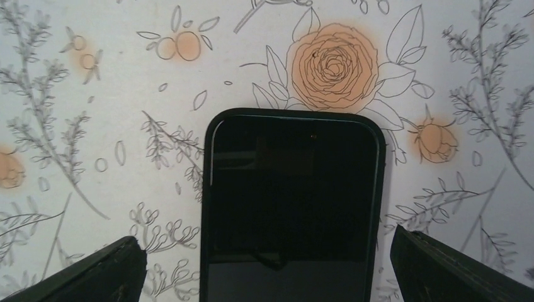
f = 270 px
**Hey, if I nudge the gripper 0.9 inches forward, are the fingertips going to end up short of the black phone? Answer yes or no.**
yes

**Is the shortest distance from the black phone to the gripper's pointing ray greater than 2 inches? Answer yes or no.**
no

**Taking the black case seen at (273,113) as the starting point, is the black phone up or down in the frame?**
down

